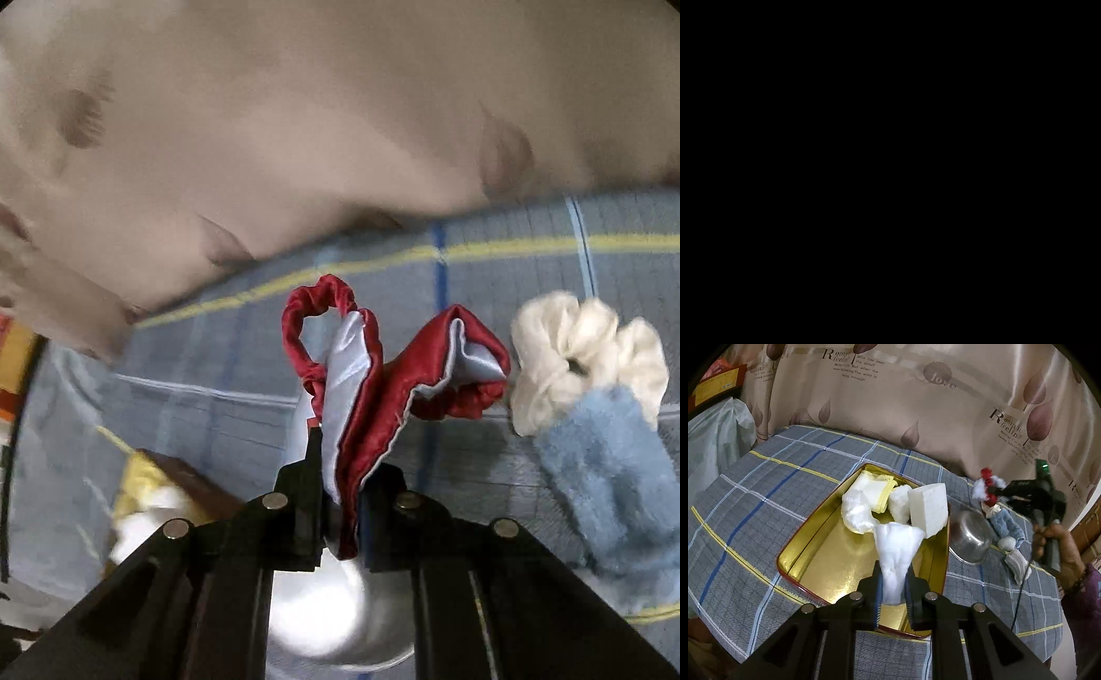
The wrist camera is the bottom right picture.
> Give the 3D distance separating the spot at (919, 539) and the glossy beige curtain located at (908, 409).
414 mm or so.
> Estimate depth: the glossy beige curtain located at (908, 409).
Around 366 mm.
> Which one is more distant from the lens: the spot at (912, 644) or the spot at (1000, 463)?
It's the spot at (1000, 463).
